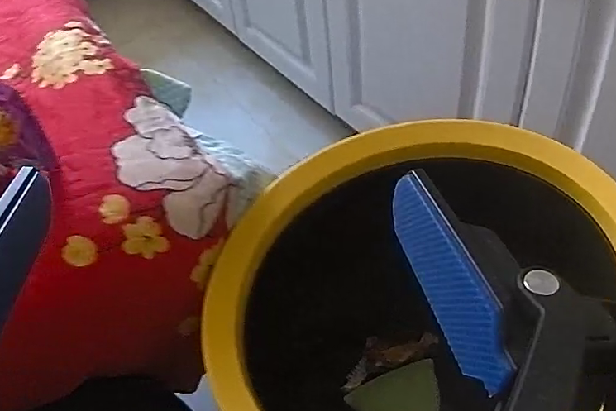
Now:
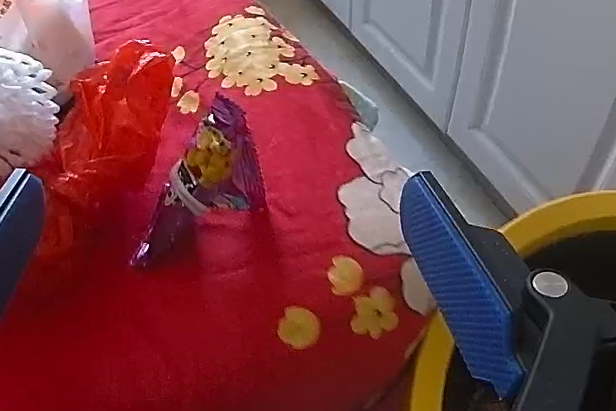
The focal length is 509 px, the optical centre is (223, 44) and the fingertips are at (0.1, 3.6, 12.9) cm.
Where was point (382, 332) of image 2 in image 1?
[155, 254]
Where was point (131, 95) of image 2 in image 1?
out of view
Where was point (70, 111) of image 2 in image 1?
out of view
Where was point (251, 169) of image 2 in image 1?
[38, 137]
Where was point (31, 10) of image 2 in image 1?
out of view
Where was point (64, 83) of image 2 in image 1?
out of view
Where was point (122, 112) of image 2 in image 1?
out of view
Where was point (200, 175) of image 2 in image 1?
out of view
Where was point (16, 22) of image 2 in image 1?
out of view
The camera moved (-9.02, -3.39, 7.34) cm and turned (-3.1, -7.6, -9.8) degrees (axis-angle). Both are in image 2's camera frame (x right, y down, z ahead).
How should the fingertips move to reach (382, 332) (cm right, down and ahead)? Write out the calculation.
Match in image 1: (155, 254)
Lens distortion: too large to triangulate
Estimated depth: about 19.0 cm
Right of the camera: about 7.0 cm
Down from the camera: about 12.7 cm
Offset = (right, down, depth) - fingertips = (7.0, 12.7, 19.0) - (0.1, 3.6, 12.9) = (6.9, 9.1, 6.1) cm
Would closing now pinch that exact spot? no
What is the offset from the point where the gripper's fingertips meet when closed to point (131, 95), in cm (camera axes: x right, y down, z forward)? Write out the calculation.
Match in image 1: out of view, so can't triangulate
Estimated depth: about 23.1 cm
Right of the camera = (x - centre x) * depth / focal length = (131 - 223) * 23.1 / 509 = -4.2 cm
Down from the camera = (y - centre y) * depth / focal length = (95 - 44) * 23.1 / 509 = 2.3 cm
Offset = (right, down, depth) - fingertips = (-4.2, 2.3, 23.1) - (0.1, 3.6, 12.9) = (-4.3, -1.3, 10.2) cm
Would closing now pinch that exact spot? no
